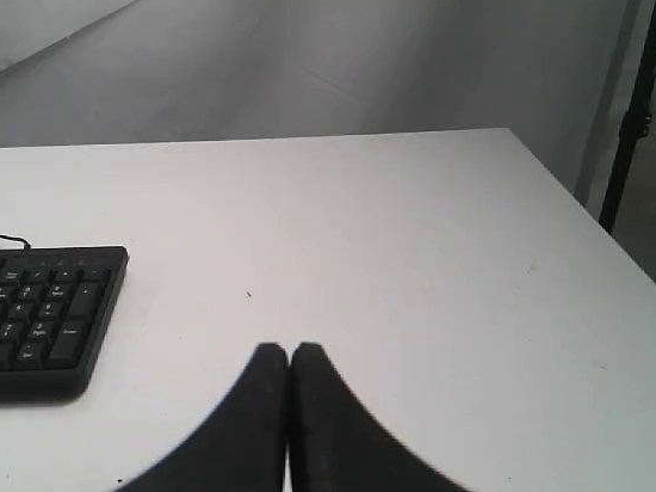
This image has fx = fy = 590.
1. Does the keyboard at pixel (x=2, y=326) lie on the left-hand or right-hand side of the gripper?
left
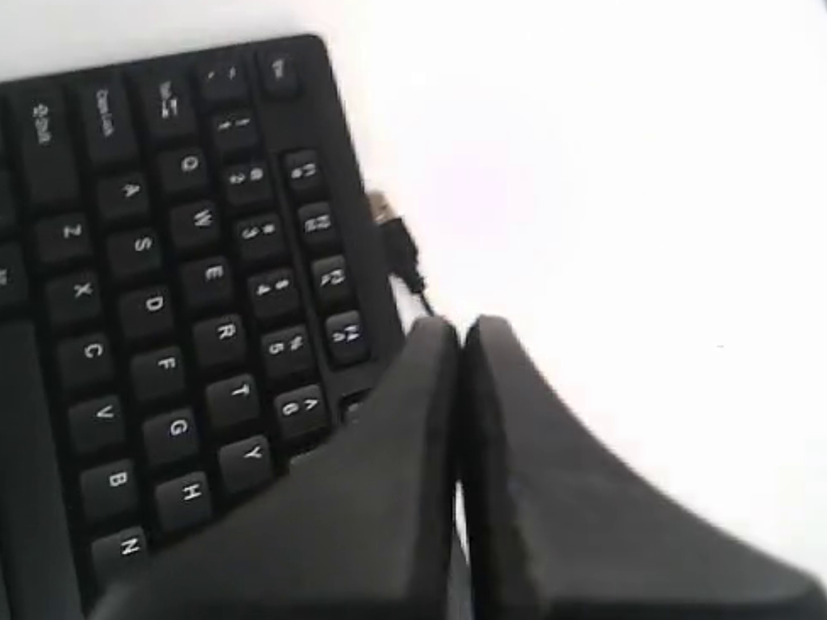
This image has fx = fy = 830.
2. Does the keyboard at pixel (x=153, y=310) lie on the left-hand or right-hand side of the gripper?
left
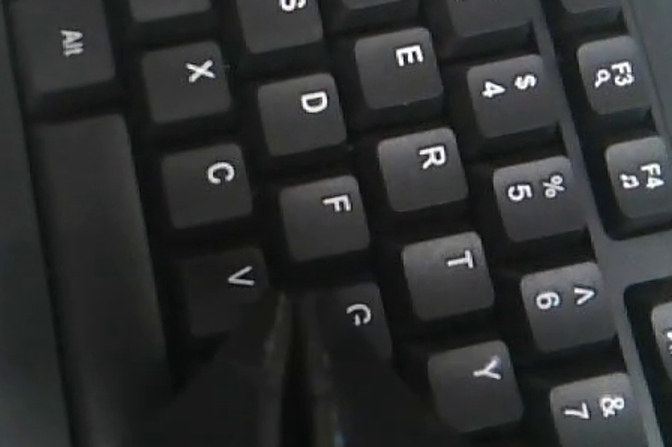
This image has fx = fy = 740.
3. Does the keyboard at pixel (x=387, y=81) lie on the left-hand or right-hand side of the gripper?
right
